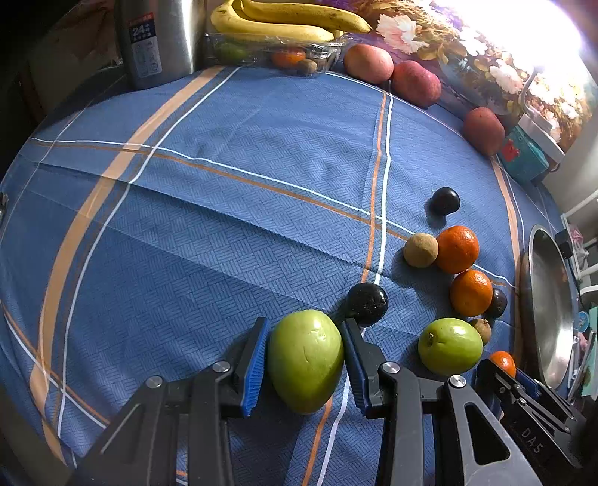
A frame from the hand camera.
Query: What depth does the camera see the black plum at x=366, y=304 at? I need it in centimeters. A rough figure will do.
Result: 12
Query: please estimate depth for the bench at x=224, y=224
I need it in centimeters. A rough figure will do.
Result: 14
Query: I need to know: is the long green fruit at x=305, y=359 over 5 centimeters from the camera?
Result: yep
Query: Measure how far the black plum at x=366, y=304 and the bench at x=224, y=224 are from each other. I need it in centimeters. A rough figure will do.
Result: 10
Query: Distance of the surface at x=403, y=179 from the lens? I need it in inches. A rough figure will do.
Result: 7
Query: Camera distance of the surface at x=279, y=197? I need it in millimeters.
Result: 151
